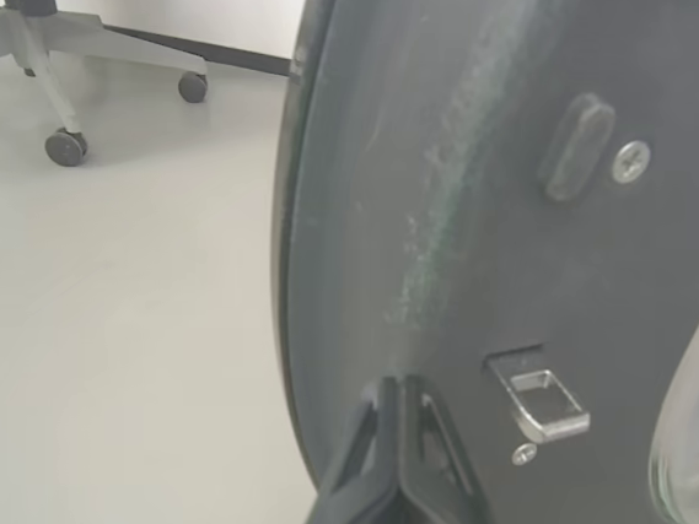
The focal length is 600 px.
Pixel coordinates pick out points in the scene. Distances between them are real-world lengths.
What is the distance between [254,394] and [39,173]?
59.1 centimetres

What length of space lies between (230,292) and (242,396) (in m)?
0.176

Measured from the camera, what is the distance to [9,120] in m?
1.155

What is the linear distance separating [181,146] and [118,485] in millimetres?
687

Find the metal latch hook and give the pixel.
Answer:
(542, 406)

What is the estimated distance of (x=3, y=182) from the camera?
0.985 meters

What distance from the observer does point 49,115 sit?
1.185 m

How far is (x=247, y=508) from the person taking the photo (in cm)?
56.6

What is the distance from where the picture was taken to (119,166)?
1.047 metres

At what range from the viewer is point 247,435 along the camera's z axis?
2.072 ft

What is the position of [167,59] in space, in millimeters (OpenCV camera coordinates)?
(-349, -393, 1222)

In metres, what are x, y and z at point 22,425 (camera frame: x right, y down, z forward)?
(-0.326, 0.165, 0.632)

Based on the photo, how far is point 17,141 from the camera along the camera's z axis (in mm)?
1099

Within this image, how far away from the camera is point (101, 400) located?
66.0 cm

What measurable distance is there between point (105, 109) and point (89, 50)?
109 mm
